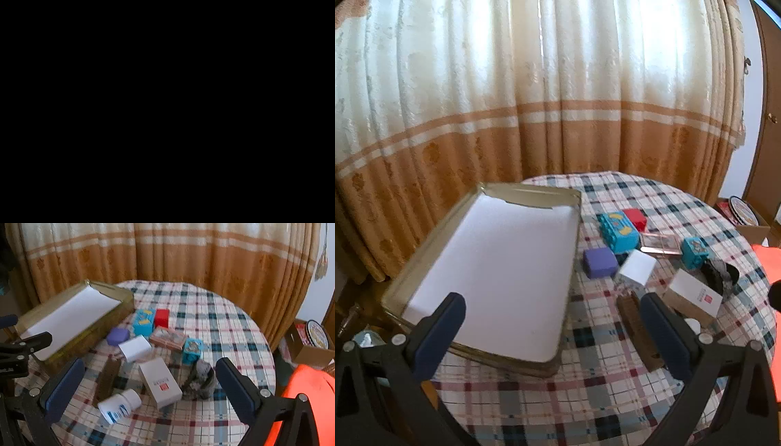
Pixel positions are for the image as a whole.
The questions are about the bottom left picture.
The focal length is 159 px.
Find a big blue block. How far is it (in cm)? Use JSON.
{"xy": [143, 324], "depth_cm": 33.2}
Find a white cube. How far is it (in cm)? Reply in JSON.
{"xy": [135, 348], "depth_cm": 28.8}
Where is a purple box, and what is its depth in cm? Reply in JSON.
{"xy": [117, 336], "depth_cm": 32.1}
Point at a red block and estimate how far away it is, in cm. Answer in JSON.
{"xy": [161, 317], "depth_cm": 34.7}
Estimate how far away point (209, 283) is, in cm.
69.6
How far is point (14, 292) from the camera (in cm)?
103.2
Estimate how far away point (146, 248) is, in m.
0.68
